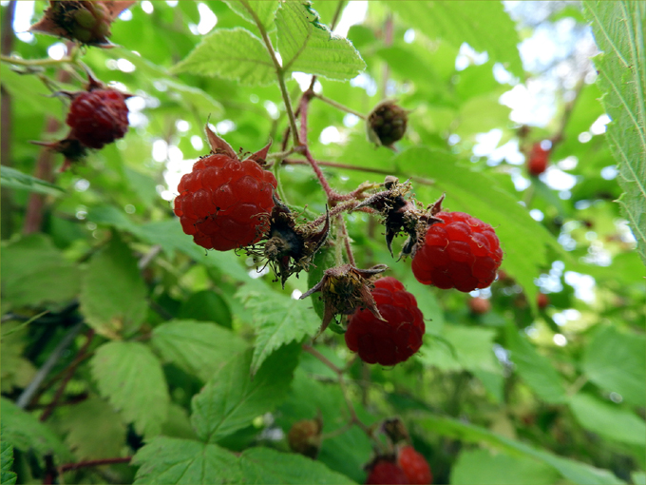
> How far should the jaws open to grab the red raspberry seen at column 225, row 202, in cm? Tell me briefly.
Looks like 1.5 centimetres.
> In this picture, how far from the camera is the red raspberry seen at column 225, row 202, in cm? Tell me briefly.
Roughly 6.8 centimetres from the viewpoint.
